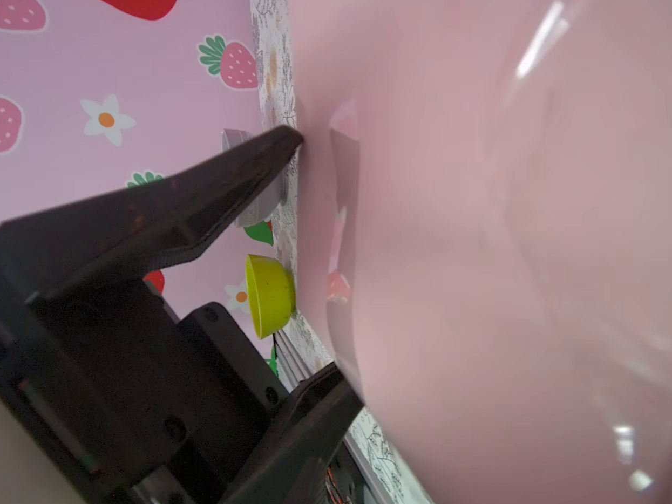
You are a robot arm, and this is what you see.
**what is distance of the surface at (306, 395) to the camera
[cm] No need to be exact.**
The camera is separated from the surface at (306, 395) by 14 cm.

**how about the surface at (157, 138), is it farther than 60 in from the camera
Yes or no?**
no

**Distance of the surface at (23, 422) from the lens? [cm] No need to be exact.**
In this image, the depth of the surface at (23, 422) is roughly 11 cm.

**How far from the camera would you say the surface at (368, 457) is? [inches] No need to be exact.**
The z-distance from the camera to the surface at (368, 457) is 12 in.

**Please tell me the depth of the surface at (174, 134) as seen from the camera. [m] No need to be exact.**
The estimated depth of the surface at (174, 134) from the camera is 0.61 m.

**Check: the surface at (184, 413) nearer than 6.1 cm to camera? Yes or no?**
no

